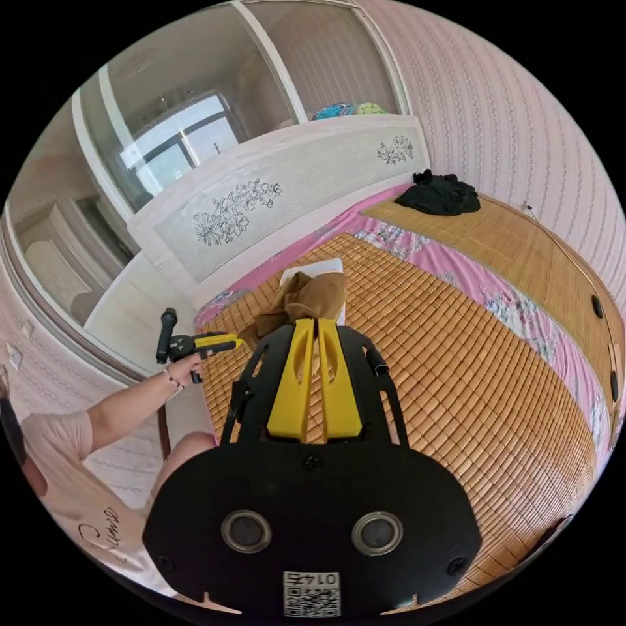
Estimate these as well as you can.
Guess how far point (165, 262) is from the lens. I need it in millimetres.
about 646 millimetres
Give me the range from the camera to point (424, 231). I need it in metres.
about 0.674 metres
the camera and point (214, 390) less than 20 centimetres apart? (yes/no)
no
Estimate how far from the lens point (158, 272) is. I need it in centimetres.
about 65.3 centimetres
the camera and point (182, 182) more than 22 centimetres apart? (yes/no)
yes
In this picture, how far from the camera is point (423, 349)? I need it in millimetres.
about 407 millimetres
